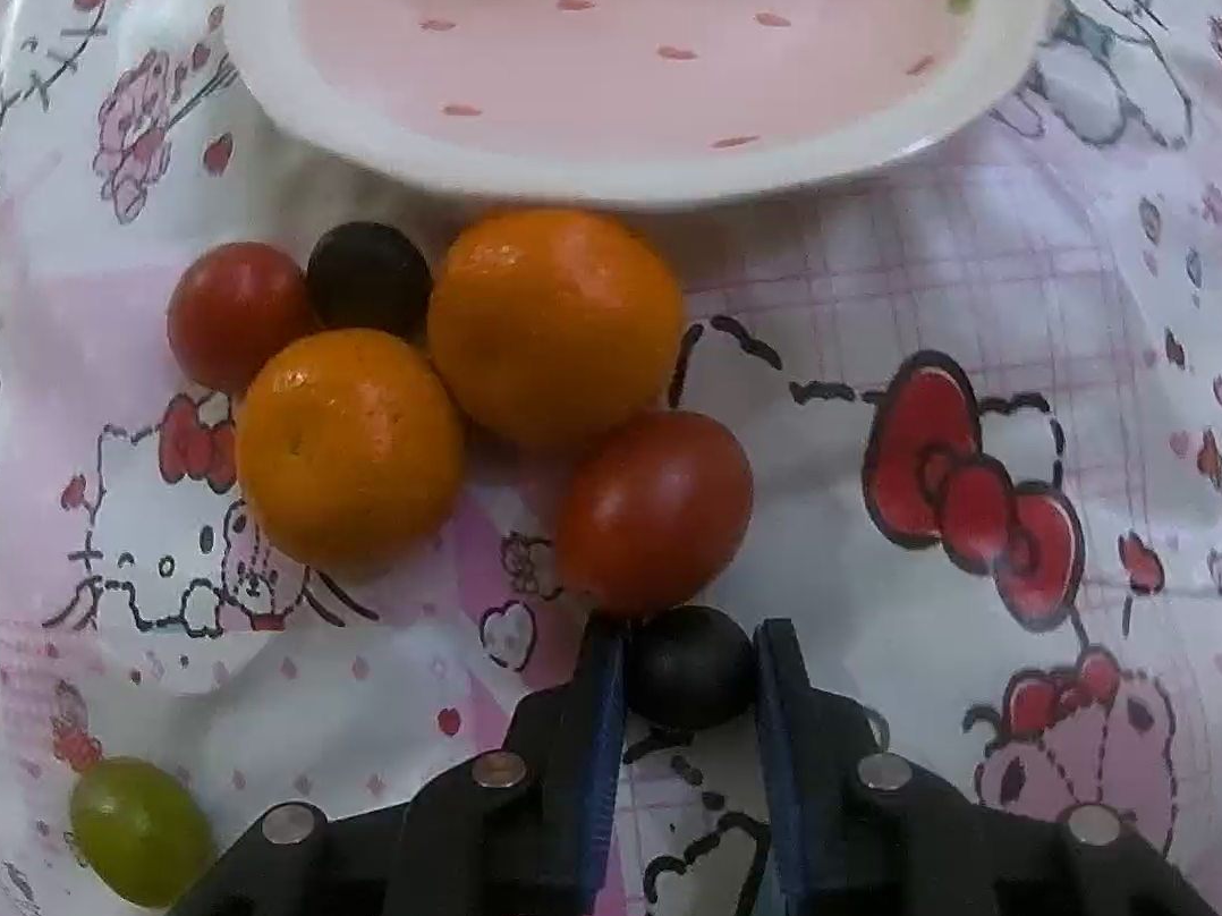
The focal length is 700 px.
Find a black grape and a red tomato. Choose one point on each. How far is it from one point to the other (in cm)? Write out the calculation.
Black grape: pixel (688, 666), depth ~ 10.9 cm
Red tomato: pixel (658, 509), depth ~ 10.9 cm
Offset across the image ~ 2.6 cm
Depth offset = 10.9 - 10.9 = 0.0 cm
Total distance = sqrt(offset across the image**2 + depth offset**2) = sqrt(2.6**2 + 0.0**2) = 2.6 cm
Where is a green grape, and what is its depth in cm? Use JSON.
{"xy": [142, 829], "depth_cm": 8.6}
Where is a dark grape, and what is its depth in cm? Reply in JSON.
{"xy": [368, 279], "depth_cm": 11.5}
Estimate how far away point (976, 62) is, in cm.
12.2
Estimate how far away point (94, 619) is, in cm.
10.5
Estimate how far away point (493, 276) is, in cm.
10.2
